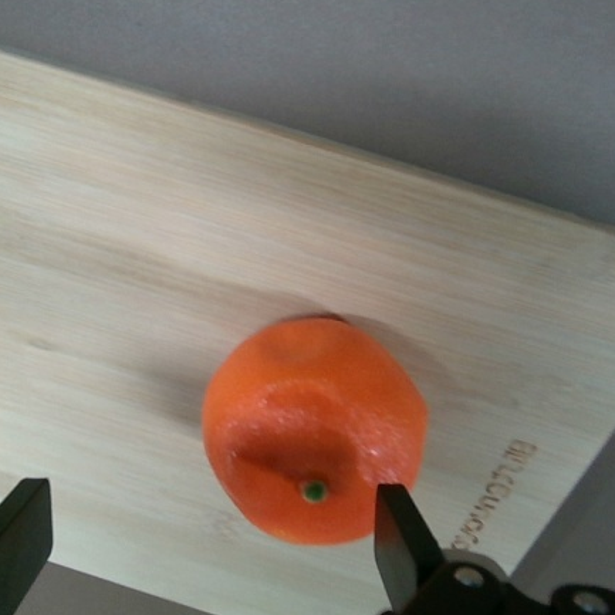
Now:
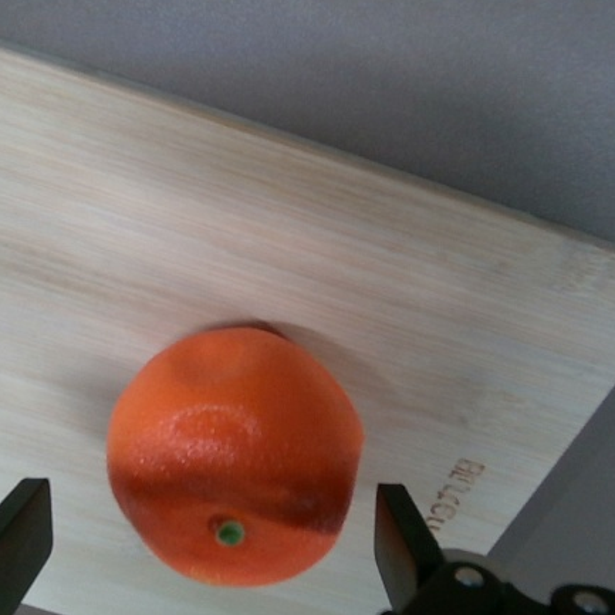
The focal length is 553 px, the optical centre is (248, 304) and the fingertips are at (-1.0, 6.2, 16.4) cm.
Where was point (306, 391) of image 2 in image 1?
[378, 370]
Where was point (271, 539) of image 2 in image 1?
[351, 498]
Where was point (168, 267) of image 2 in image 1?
[250, 267]
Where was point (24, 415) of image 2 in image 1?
[117, 401]
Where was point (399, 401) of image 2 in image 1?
[456, 385]
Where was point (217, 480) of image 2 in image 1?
[305, 443]
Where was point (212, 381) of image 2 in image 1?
[297, 360]
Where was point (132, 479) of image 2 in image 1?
[229, 444]
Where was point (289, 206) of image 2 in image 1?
[358, 211]
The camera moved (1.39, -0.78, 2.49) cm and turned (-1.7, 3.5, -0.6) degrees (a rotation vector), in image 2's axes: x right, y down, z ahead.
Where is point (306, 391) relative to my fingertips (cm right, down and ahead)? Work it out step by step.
In image 1: (378, 370)
Lens distortion: small
With the camera's turn undone = (378, 370) rotated by (1.7, -3.5, 0.6) degrees = (342, 354)
Disparity in y = 354 - 391 = -37 px
Pixels from centre = 354 - 304 = 50 px
Depth = (focal length * move down - pixels from centre * move ahead) / disparity = (553 * (-0.78) - 50 * 2.49) / (-37) = (-431.34 - 124.5) / (-37) = -555.84 / (-37) = 15.0 cm
Right of the camera = (x - centre x) * depth / focal length = (306 - 248) * 15.0 / 553 = 1.6 cm
Down from the camera = (y - centre y) * depth / focal length = (391 - 304) * 15.0 / 553 = 2.4 cm
From the fingertips = (right, down, depth) - fingertips = (1.6, 2.4, 15.0) - (-1.0, 6.2, 16.4) = (2.6, -3.8, -1.4) cm
Between the fingers? no
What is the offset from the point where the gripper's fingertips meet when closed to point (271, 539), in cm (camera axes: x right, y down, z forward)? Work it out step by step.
In image 1: (351, 498)
Lens distortion: small
With the camera's turn undone = (351, 498) rotated by (1.7, -3.5, 0.6) degrees = (314, 479)
Disparity in y = 479 - 539 = -60 px
Pixels from centre = 479 - 304 = 175 px
Depth = (focal length * move down - pixels from centre * move ahead) / disparity = (553 * (-0.78) - 175 * 2.49) / (-60) = (-431.34 - 435.75) / (-60) = -867.09 / (-60) = 14.5 cm
Right of the camera = (x - centre x) * depth / focal length = (271 - 248) * 14.5 / 553 = 0.6 cm
Down from the camera = (y - centre y) * depth / focal length = (539 - 304) * 14.5 / 553 = 6.2 cm
From the fingertips = (right, down, depth) - fingertips = (0.6, 6.2, 14.5) - (-1.0, 6.2, 16.4) = (1.6, 0.0, -1.9) cm
Between the fingers? yes
